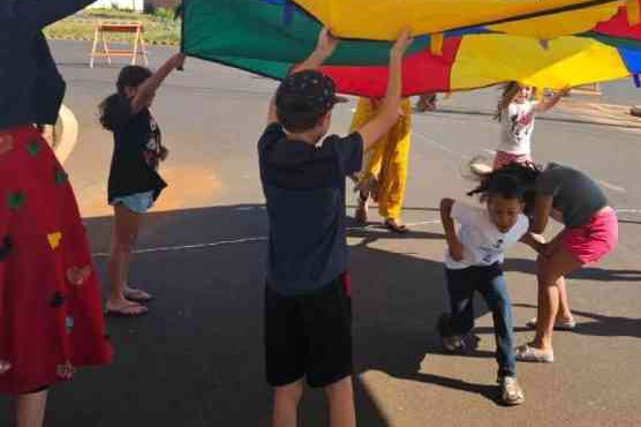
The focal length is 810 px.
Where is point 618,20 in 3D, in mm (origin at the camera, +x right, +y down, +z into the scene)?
(1383, -896, 3565)

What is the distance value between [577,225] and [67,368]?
2470mm

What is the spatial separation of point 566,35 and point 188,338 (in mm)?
2597

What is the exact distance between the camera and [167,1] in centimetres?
6635

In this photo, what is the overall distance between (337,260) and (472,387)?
5.19 feet

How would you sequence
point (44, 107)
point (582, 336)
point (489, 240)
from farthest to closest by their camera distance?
point (582, 336)
point (489, 240)
point (44, 107)

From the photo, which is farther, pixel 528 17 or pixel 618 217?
pixel 618 217

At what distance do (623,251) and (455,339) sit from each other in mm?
2578

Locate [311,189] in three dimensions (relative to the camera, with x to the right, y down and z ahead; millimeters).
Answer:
(-24, -80, 2673)

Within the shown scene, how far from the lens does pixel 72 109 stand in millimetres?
14306

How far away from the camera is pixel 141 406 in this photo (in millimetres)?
3852

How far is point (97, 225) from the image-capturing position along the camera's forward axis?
7.02 metres

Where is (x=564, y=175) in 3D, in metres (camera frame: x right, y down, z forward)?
(1.29, -0.20, 4.14)

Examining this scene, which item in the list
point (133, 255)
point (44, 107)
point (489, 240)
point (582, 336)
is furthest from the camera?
point (133, 255)

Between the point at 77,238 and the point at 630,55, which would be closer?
the point at 77,238

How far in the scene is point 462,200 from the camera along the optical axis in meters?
8.06

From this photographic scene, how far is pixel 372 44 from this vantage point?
4.35 meters

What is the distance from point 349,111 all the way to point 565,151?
5.19 m

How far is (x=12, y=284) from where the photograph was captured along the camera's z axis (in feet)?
10.2

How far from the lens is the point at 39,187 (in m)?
3.12

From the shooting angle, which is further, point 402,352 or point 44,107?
point 402,352

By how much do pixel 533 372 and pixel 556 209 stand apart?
33.8 inches

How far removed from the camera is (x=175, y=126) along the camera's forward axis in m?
13.0
